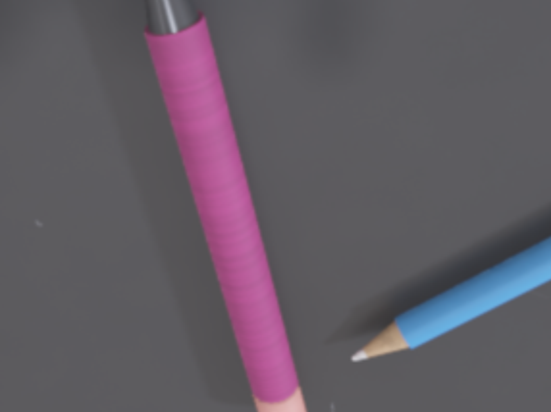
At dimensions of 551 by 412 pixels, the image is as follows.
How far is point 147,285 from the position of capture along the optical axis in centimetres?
21.0

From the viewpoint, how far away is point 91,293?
8.27 inches

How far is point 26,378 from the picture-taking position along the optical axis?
22.4cm

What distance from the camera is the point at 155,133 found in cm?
18.6

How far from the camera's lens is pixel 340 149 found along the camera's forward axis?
193 millimetres
